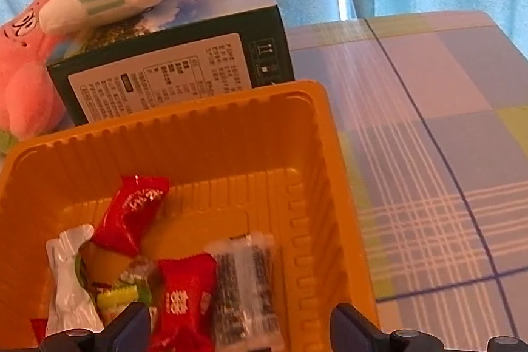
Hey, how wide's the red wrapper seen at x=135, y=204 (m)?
The true width of the red wrapper seen at x=135, y=204 is 0.035 m.
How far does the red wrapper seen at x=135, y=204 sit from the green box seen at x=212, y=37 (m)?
Between the green box seen at x=212, y=37 and the red wrapper seen at x=135, y=204, the distance is 0.143 m.
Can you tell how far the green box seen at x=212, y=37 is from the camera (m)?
The green box seen at x=212, y=37 has a depth from the camera of 0.342 m.
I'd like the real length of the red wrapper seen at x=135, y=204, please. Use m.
Measured along its longest side, the red wrapper seen at x=135, y=204 is about 0.064 m.
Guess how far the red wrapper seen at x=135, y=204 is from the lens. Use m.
The camera sees the red wrapper seen at x=135, y=204 at a depth of 0.339 m.
